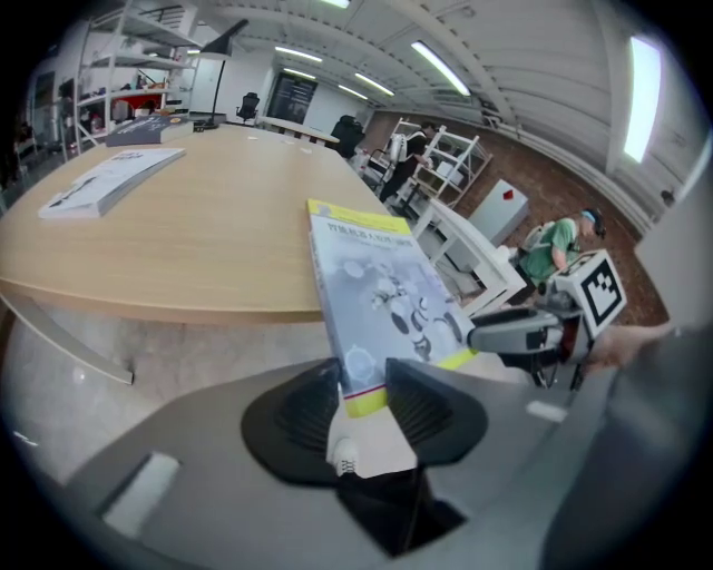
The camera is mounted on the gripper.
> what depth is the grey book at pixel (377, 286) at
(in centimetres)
17.5 cm.
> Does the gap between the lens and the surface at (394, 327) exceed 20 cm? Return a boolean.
False
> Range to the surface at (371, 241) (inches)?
9.0 in.
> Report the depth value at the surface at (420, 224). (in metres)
1.259 m.
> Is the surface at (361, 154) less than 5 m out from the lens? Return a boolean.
True
